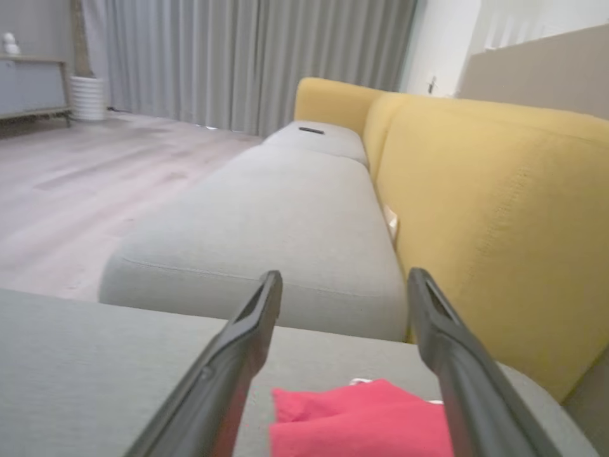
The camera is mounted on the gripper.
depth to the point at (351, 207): 34 inches
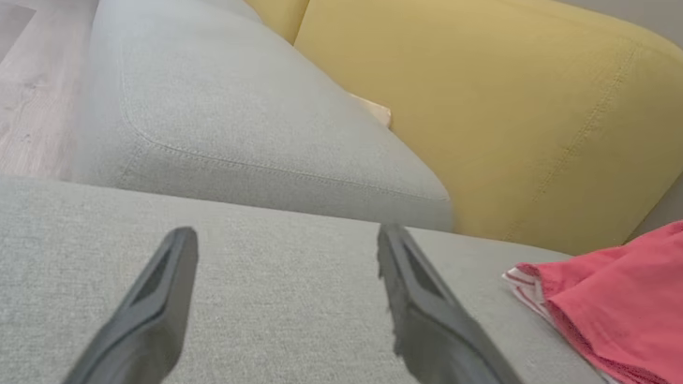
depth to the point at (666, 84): 28 inches
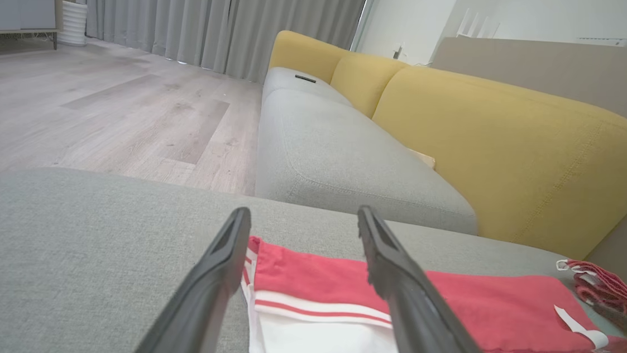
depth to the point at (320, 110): 43 inches
